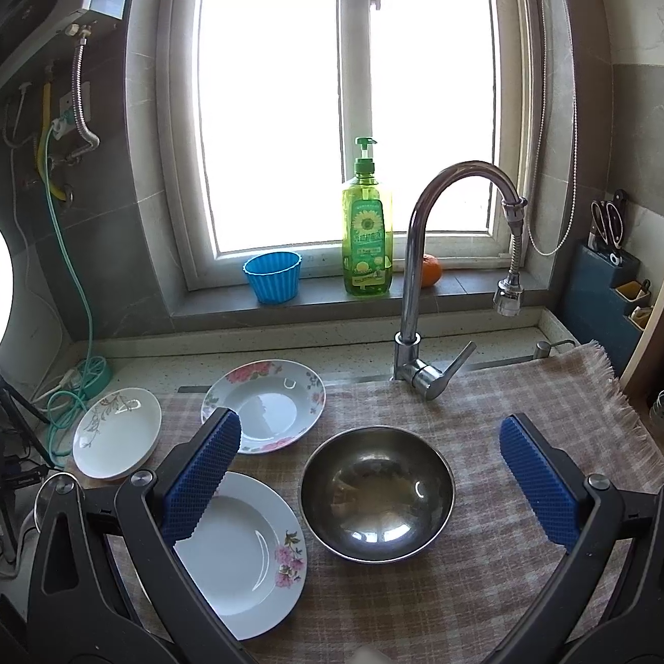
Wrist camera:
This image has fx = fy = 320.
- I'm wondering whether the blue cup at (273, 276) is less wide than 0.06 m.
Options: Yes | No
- No
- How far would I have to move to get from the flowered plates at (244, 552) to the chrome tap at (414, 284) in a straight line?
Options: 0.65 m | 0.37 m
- 0.37 m
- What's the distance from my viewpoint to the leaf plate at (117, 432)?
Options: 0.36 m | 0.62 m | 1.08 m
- 0.36 m
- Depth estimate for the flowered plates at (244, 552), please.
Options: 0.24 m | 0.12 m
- 0.24 m
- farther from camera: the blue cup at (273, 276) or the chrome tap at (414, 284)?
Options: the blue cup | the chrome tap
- the blue cup
